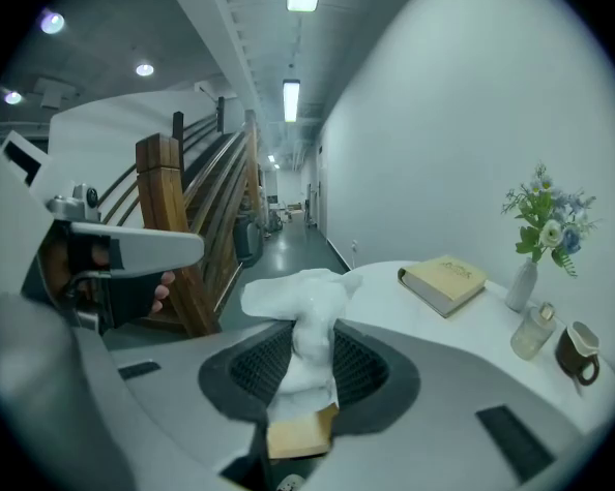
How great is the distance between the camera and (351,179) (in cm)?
148.9

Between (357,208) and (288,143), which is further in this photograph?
(288,143)

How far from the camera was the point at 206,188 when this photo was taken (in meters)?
1.061

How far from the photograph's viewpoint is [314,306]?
0.104 meters

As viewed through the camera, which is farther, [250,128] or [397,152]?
[250,128]

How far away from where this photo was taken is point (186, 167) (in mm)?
2322

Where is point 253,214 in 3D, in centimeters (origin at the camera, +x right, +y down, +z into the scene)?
(-75.2, -42.9, 207.8)

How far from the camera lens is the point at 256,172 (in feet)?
7.481

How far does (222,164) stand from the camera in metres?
1.328

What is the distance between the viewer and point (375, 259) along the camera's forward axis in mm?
1147

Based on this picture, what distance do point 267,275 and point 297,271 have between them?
37.2 cm

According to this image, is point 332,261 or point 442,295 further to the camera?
point 332,261

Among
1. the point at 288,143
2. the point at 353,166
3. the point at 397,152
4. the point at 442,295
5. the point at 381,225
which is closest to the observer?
the point at 442,295

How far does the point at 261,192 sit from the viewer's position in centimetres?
274.8

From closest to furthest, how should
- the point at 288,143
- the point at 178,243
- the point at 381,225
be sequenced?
the point at 178,243
the point at 381,225
the point at 288,143

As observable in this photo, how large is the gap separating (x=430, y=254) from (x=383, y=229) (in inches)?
16.78

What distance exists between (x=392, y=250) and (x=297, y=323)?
0.985 metres

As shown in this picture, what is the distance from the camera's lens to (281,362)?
0.295 ft

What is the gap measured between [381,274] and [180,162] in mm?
3367

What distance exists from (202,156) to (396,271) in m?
3.869

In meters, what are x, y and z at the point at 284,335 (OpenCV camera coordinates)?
(-0.016, 0.060, 0.096)

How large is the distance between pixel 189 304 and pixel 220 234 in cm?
83.7

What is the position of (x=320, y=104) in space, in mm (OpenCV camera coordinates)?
(223, -2516, 2223)
